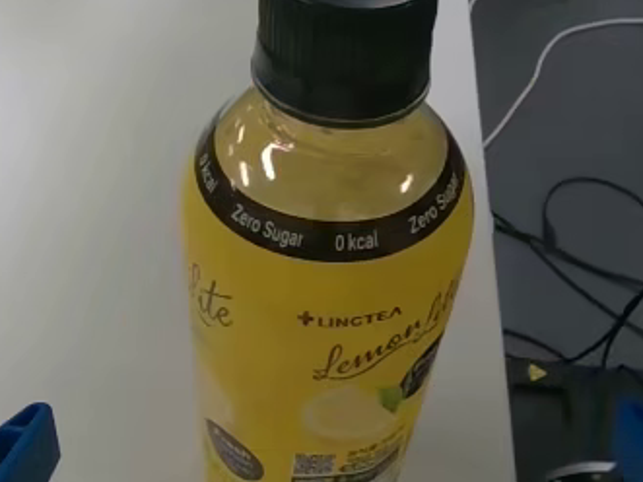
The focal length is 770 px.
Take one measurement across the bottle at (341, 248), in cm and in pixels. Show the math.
Actual size ~ 5.7 cm
Opposite edges: (185, 248), (467, 248)
Size in pixels = 467 - 185 = 282 px
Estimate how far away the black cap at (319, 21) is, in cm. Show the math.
Actual size ~ 2.8 cm
Opposite edges: (259, 16), (429, 32)
Size in pixels = sqrt((429 - 259)**2 + (32 - 16)**2) = 171 px
Distance from the camera = focal length * actual size / size in pixels = 770 * 2.8 / 171 = 12.6 cm
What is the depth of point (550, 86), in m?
1.697
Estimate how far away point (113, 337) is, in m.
0.313
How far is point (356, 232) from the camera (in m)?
0.138
